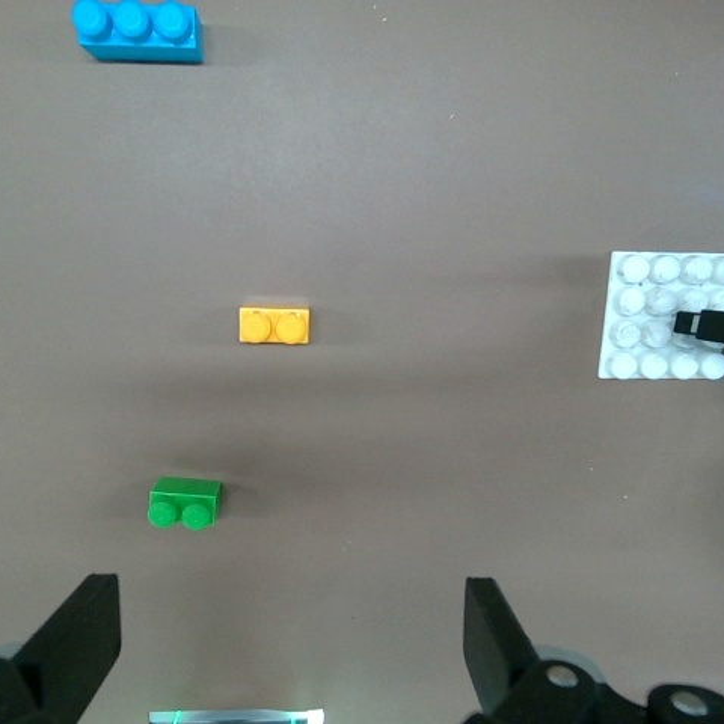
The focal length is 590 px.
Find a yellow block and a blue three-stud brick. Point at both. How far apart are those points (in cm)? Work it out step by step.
Yellow block: pixel (264, 325), depth ~ 51.9 cm
Blue three-stud brick: pixel (118, 30), depth ~ 46.7 cm
Offset across the image ~ 26.0 cm
Depth offset = 51.9 - 46.7 = 5.2 cm
Total distance = sqrt(offset across the image**2 + depth offset**2) = sqrt(26.0**2 + 5.2**2) = 26.5 cm
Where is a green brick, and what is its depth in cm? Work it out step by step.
Position in the image: (187, 501)
Edge pixels: (150, 501), (219, 504)
Apparent size = sqrt((219 - 150)**2 + (504 - 501)**2) = 69 px
Physical size ~ 6.5 cm
Distance from the camera = focal length * physical size / apparent size = 590 * 6.5 / 69 = 55.6 cm
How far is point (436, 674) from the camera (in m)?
0.663
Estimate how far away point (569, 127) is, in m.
0.541
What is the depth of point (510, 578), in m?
0.641
